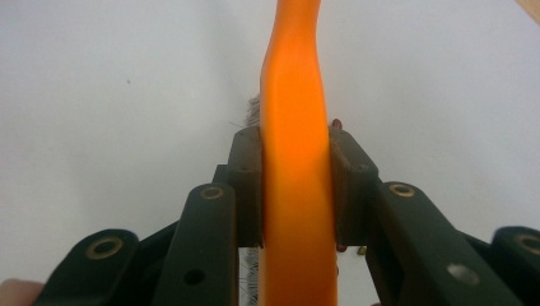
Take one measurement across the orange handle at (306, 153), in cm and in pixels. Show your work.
Actual span ≈ 2.0 cm
Edge pixels: (264, 153), (329, 153)
Span in pixels = 329 − 264 = 65 px
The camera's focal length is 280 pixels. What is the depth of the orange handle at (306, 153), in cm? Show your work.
Distance from the camera = focal length × actual span / span in pixels = 280 × 2.0 / 65 = 8.6 cm
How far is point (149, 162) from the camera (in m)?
0.170
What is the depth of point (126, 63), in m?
0.189
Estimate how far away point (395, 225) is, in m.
0.062
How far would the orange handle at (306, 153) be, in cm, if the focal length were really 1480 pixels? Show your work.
Distance from the camera = focal length × actual span / span in pixels = 1480 × 2.0 / 65 = 45.5 cm
